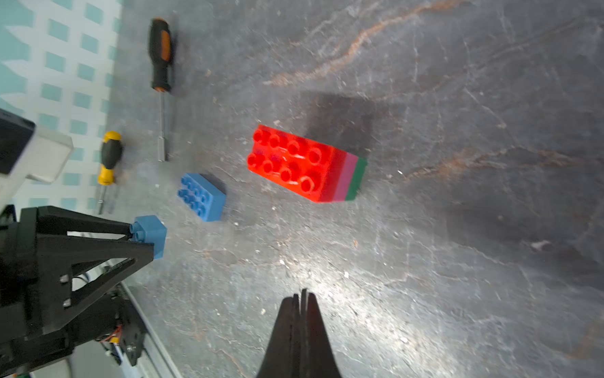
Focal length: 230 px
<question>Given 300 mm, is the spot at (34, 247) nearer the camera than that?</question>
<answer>yes</answer>
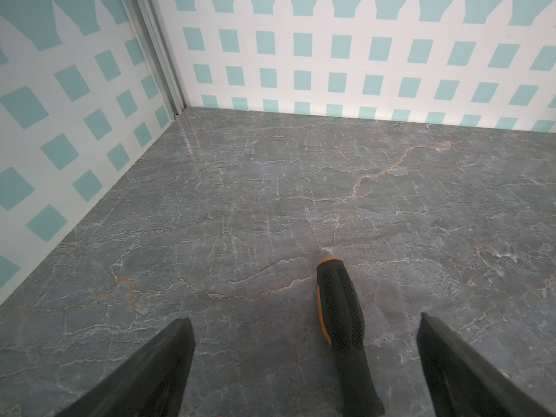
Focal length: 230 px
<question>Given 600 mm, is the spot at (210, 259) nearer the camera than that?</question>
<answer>yes</answer>
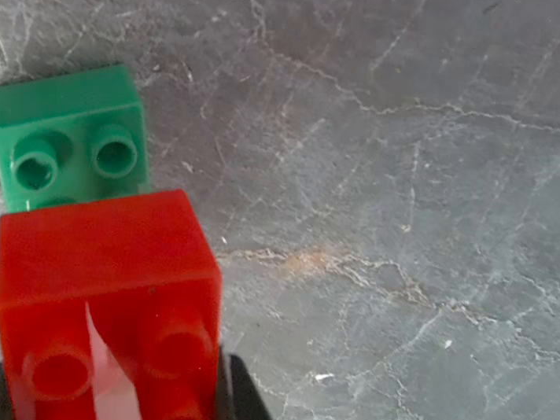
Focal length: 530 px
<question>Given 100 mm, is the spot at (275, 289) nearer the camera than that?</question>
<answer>no</answer>
